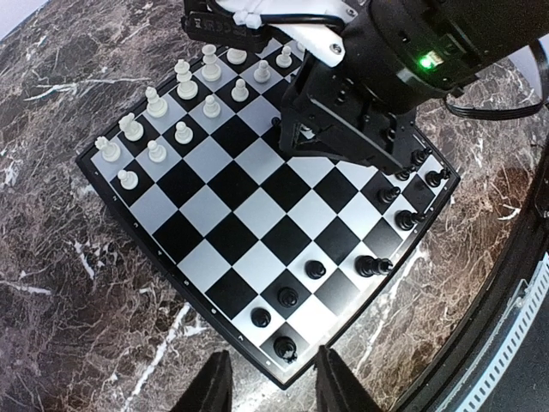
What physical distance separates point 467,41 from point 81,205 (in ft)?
1.011

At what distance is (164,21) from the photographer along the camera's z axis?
292 millimetres

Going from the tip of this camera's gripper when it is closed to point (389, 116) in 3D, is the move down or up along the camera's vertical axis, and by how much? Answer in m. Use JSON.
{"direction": "up", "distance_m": 0.100}

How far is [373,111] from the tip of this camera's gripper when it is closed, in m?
0.120

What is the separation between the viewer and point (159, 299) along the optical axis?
0.238 meters

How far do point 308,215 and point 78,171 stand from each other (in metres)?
0.226

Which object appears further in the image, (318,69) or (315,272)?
(315,272)

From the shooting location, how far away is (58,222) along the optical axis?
239 millimetres

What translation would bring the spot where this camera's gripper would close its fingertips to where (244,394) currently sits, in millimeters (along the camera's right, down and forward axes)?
(-22, 115, 136)

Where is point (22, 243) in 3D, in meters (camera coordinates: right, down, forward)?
(-0.251, 0.037, 0.230)

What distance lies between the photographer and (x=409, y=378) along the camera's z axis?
0.244 meters

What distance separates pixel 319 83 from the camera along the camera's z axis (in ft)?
0.403

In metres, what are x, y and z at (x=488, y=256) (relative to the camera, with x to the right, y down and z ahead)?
(0.264, 0.058, 0.279)

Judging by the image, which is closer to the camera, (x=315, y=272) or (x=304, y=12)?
(x=304, y=12)

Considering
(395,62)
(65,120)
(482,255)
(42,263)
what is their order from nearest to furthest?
(395,62) < (42,263) < (65,120) < (482,255)

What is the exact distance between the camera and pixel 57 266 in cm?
23.1

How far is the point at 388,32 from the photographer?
101mm

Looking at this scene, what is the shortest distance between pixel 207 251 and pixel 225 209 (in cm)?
3.8

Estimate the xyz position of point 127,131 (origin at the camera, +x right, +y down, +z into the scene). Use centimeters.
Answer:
(-11.9, -6.4, 22.8)

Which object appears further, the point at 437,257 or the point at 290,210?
the point at 437,257

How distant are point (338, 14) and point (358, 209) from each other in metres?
0.170

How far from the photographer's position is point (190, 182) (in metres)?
0.243

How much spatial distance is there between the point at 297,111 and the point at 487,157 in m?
0.325

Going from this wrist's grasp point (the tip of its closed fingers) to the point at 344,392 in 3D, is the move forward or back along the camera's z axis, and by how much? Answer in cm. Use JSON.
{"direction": "back", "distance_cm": 2.8}

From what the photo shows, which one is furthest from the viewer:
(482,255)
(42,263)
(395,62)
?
(482,255)

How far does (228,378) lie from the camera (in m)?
0.090

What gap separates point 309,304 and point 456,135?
270mm
